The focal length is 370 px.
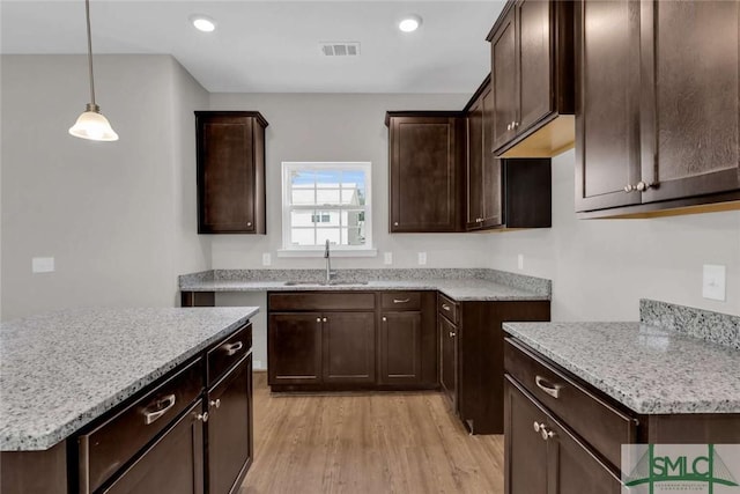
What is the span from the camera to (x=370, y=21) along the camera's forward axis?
8.26 ft

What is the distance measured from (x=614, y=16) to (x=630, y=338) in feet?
3.66

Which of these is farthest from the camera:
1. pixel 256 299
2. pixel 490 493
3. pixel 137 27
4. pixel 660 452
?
pixel 256 299

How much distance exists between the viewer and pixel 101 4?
2.33 metres

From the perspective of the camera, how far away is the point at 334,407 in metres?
2.91

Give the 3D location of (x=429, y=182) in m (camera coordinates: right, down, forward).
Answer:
(0.54, -0.59, 3.36)

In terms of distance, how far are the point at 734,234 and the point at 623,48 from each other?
72 centimetres

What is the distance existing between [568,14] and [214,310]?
208cm

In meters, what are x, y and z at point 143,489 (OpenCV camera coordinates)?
(-0.62, 0.67, 1.01)

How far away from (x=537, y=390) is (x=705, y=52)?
1084mm

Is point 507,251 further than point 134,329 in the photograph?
Yes

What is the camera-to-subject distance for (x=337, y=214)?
3777 millimetres

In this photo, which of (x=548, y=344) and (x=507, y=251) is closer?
(x=548, y=344)

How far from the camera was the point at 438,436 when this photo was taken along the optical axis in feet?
8.11

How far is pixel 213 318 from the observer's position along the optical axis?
1.70 meters

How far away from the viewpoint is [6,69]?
9.68 feet

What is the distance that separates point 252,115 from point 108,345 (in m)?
2.55

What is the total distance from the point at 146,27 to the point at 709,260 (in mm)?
3444

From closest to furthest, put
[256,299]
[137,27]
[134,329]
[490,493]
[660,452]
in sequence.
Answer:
[660,452]
[134,329]
[490,493]
[137,27]
[256,299]

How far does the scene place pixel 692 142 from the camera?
0.96 metres

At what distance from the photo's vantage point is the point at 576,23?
1438 mm

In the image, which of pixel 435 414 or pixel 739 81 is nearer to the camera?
pixel 739 81

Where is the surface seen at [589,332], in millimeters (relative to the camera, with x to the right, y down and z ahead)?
(847, 331, 1421)
